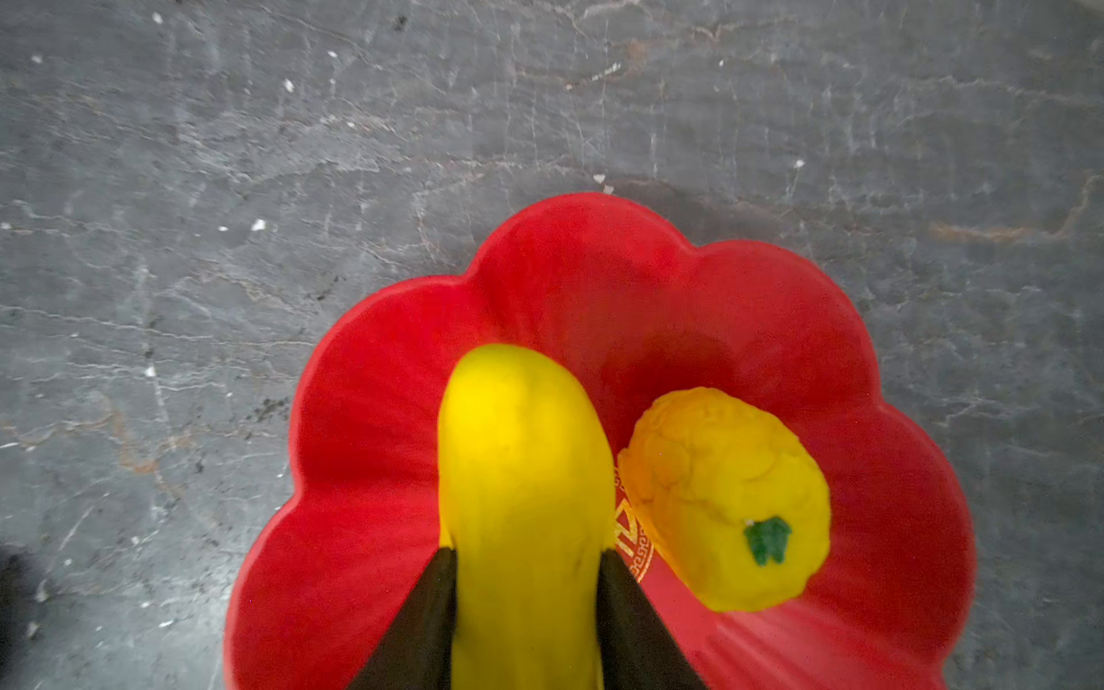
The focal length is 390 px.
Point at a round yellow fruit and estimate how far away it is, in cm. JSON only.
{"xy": [726, 487], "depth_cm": 12.4}
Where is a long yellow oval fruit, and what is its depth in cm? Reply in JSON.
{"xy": [523, 449], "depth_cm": 8.5}
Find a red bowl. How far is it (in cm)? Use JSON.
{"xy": [588, 283], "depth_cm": 16.3}
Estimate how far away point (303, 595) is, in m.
0.13
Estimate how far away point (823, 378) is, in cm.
15.7
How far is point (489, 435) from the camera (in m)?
0.09
